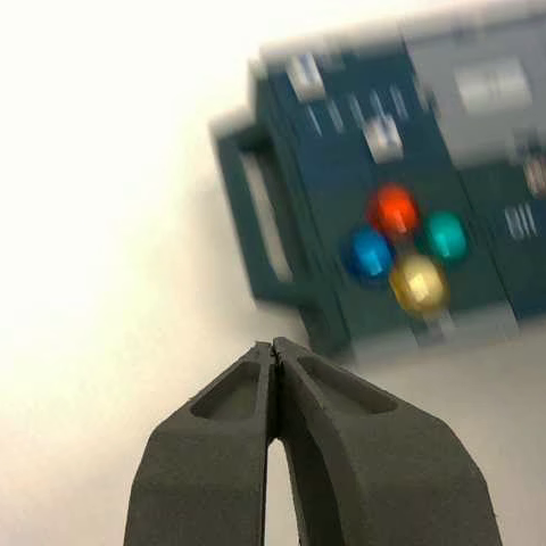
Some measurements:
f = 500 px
> Taking x to grow rightward, would the offset dx = x_object - x_centre for the green button near column 444, row 226 be negative or positive?
1: negative
2: positive
2
> If a crop mistakenly cut the red button near column 393, row 215 out of the photo, which half was removed, left or right?
1: left
2: right
2
